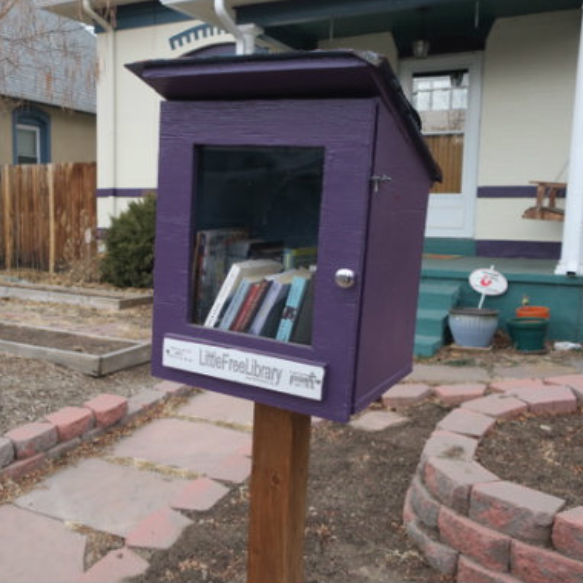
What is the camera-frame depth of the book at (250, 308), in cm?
179.2
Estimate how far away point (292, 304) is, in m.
1.730
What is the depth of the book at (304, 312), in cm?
174.9
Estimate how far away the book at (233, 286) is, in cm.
182.9
